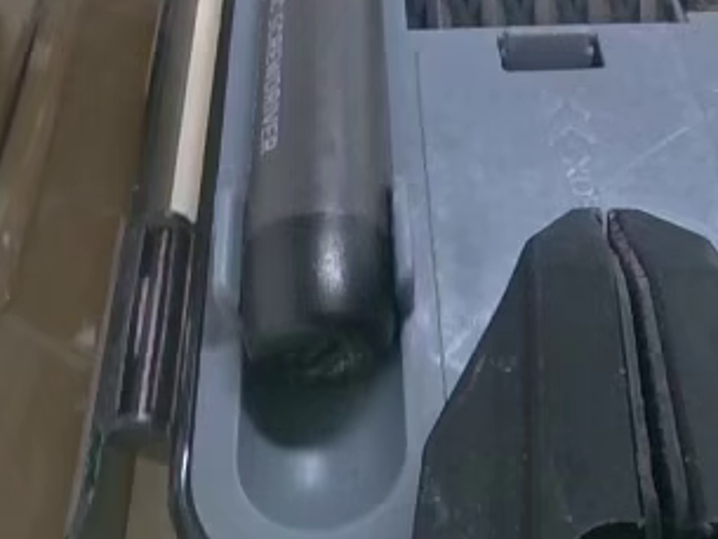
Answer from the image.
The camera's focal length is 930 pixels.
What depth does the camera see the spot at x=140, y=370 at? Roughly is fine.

About 11 cm.

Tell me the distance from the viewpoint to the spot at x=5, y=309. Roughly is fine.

About 13 cm.

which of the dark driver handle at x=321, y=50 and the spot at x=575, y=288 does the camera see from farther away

The dark driver handle at x=321, y=50.

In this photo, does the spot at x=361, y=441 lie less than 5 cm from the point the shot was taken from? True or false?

False.

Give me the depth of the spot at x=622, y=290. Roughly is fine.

About 7 cm.

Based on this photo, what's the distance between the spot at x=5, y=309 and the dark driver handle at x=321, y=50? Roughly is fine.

About 5 cm.

